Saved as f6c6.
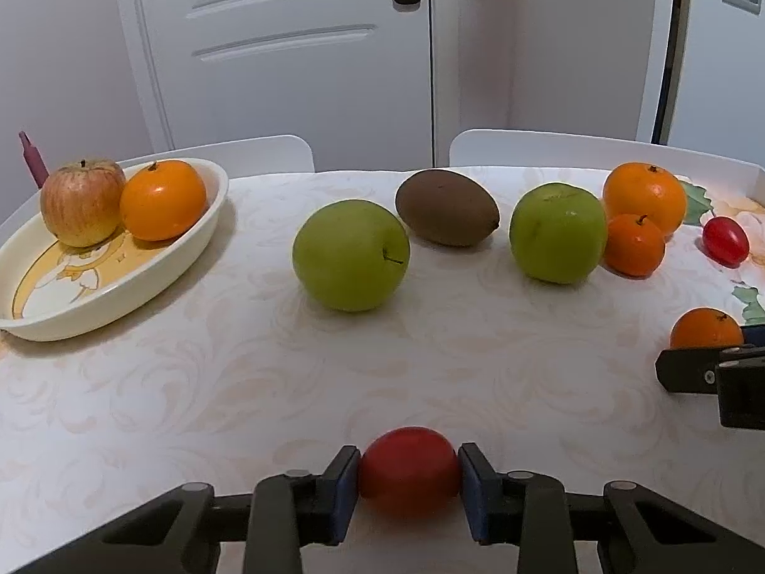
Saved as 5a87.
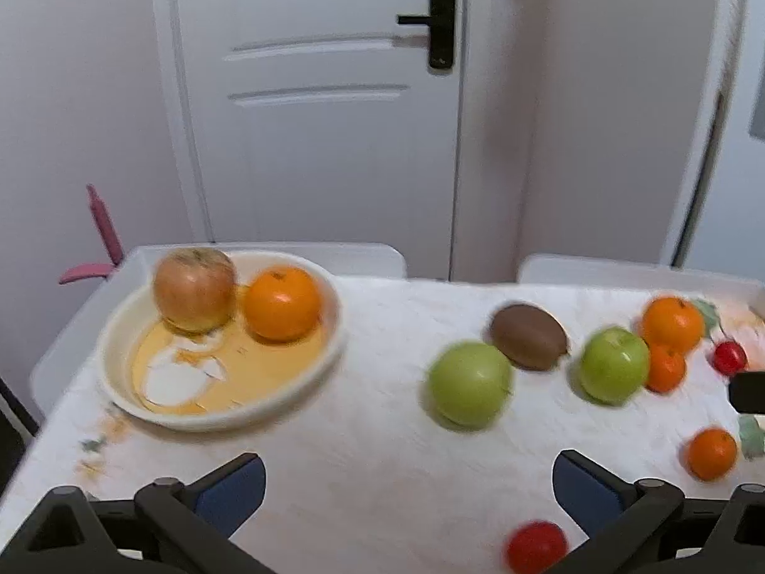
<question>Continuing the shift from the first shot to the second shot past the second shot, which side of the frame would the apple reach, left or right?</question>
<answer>Right.</answer>
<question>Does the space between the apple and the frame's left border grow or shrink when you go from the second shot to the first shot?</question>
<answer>Shrink.</answer>
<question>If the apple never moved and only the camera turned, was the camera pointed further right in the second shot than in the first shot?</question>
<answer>No.</answer>
